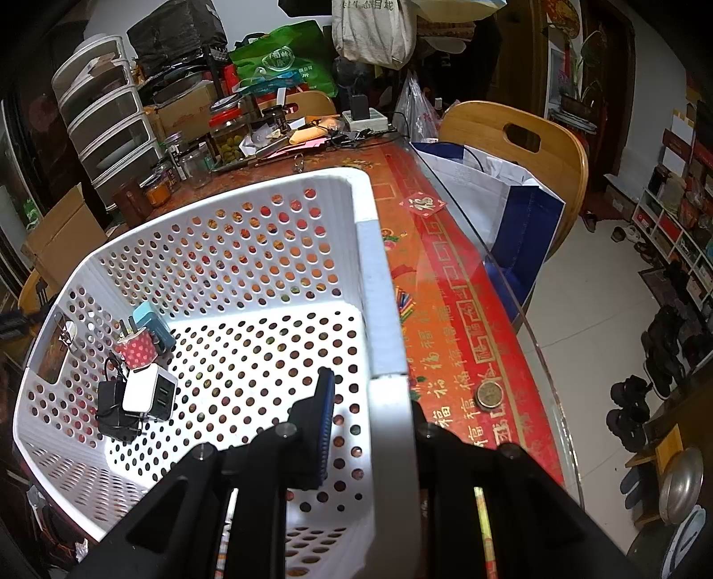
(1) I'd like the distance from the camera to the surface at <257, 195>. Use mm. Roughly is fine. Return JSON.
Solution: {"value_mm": 171}
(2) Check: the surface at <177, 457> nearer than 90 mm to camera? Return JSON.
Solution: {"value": false}
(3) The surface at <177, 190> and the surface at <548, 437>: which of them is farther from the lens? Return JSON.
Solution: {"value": "surface at <177, 190>"}
